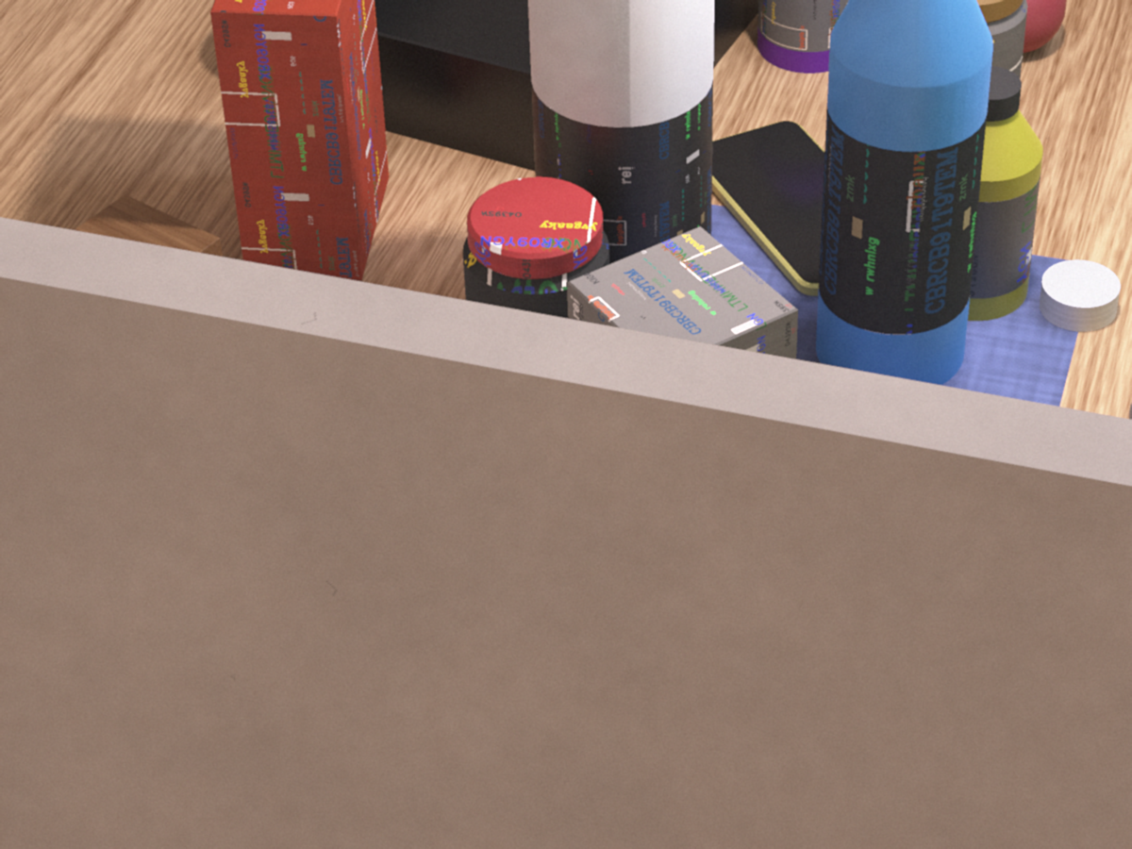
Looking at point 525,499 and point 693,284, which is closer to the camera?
point 525,499

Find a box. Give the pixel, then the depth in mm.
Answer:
(304, 129), 1361 mm

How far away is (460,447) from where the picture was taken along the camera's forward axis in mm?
574

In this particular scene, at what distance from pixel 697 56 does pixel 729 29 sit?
1.096 feet

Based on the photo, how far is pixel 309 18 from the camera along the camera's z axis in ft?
4.32

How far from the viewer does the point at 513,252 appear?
3.980 ft

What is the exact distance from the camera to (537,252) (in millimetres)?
1212

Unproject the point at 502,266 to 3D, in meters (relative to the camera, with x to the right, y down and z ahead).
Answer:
(-0.029, -0.072, 1.219)

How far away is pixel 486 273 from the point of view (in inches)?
48.40

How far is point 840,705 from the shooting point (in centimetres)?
58.9

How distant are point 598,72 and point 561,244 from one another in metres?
0.09

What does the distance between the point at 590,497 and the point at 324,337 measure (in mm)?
66

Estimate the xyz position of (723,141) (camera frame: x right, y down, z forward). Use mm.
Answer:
(88, -159, 1498)

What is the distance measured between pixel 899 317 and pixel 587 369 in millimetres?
769

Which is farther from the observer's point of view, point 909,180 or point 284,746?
point 909,180

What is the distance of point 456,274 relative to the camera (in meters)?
1.43

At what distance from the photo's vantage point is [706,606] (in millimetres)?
582
